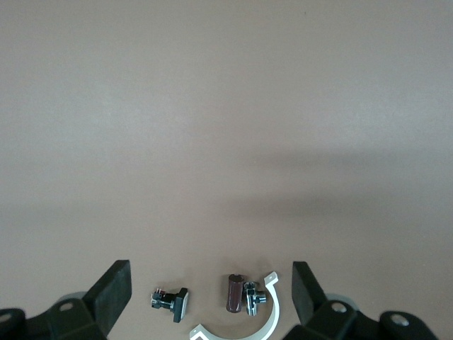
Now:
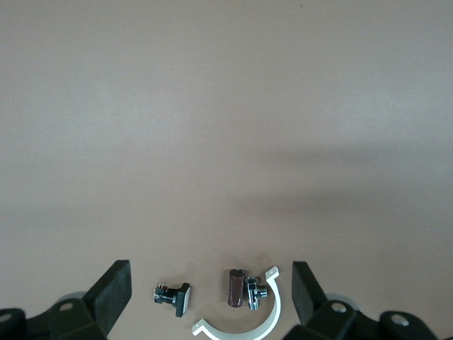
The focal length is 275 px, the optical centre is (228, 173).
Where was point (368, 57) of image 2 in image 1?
[369, 65]
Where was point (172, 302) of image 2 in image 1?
[170, 307]
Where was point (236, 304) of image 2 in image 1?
[234, 310]
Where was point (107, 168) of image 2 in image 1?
[106, 170]
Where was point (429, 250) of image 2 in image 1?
[425, 256]
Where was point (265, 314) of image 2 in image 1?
[263, 319]
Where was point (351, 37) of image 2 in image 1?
[353, 46]
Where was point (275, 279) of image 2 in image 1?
[274, 285]
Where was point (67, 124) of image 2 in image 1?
[66, 125]
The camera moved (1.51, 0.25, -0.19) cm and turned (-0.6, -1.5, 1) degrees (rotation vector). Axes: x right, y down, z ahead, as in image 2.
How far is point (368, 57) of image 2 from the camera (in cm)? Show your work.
Match in image 1: (369, 65)
Lens distortion: small
Corrected for the turn = (369, 65) rotated by (0.6, 1.5, -1) degrees = (377, 58)
Parallax in x = 377 - 368 = 9 px, too small to triangulate
Estimated depth ≈ 46.3 cm
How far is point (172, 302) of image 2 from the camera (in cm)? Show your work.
Match in image 1: (170, 307)
Lens distortion: small
Corrected for the turn = (170, 307) rotated by (0.6, 1.5, -1) degrees = (180, 304)
Parallax in x = 180 - 172 = 8 px, too small to triangulate
Estimated depth ≈ 49.6 cm
